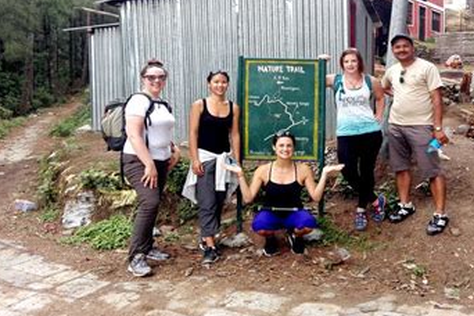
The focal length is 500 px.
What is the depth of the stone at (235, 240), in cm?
476.6
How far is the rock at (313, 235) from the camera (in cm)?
467.2
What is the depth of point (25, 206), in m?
6.867
